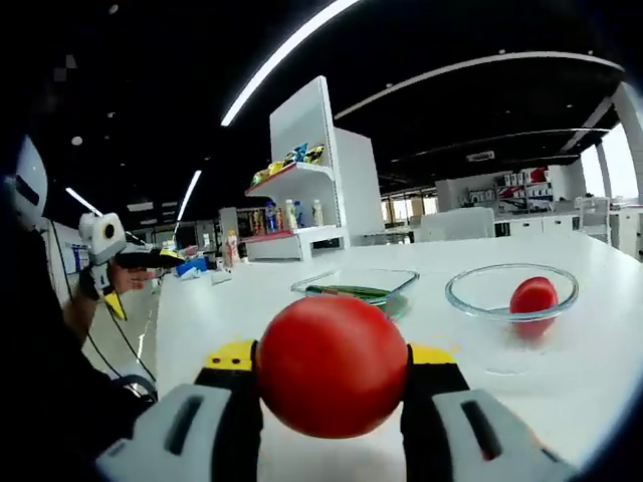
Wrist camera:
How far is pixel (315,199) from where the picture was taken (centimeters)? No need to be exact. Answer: 139 cm.
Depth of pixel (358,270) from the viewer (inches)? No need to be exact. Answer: 16 in.
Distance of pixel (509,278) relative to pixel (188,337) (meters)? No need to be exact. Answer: 0.53 m.
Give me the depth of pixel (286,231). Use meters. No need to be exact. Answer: 1.11 m.
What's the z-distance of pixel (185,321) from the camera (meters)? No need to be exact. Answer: 0.36 m.
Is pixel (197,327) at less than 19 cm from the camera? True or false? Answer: False.
